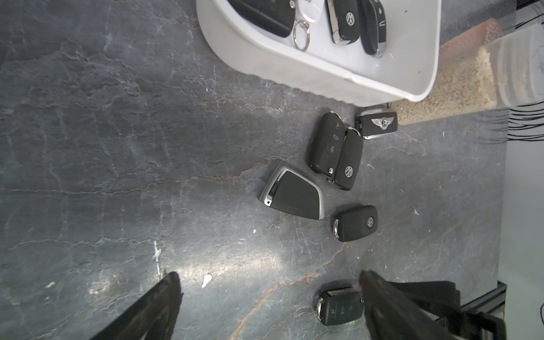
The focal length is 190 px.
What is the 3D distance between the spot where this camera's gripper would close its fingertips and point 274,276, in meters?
0.113

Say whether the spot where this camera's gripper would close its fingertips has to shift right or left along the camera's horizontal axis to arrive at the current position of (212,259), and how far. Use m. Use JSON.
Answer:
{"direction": "left", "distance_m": 0.051}

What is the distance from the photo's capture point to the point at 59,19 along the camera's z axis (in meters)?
0.120

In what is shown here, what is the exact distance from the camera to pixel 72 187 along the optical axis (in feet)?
0.412

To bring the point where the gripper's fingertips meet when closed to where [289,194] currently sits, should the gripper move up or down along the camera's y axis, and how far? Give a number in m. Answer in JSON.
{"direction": "up", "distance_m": 0.030}

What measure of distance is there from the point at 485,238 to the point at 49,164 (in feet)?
2.443

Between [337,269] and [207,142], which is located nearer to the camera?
[207,142]

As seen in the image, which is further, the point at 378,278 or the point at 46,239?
the point at 46,239

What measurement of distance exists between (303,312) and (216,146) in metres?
0.195

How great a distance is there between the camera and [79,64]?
125 millimetres

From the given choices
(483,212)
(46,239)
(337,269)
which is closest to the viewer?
(46,239)

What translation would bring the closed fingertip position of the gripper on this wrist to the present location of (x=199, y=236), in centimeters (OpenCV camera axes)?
(-6.0, 0.1, 6.7)

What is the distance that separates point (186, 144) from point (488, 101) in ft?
0.967

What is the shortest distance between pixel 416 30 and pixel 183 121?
0.270 m

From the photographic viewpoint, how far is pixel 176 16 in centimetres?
14.9

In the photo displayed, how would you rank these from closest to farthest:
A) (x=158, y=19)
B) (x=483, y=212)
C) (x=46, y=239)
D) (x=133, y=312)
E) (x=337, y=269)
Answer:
(x=133, y=312) < (x=46, y=239) < (x=158, y=19) < (x=337, y=269) < (x=483, y=212)

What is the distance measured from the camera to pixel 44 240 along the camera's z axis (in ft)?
0.396

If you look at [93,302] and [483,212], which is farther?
[483,212]

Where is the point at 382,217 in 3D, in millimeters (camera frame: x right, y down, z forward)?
(161, 61, 272)

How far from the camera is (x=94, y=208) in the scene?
13.1cm

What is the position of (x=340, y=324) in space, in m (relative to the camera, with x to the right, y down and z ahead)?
(0.084, 0.167, 0.222)

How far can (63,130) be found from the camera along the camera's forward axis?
123 millimetres

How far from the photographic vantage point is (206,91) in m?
0.161

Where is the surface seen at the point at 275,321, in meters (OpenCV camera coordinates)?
(0.006, 0.146, 0.198)

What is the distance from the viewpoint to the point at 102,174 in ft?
0.433

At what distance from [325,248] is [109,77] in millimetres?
249

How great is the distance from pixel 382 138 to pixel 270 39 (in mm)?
223
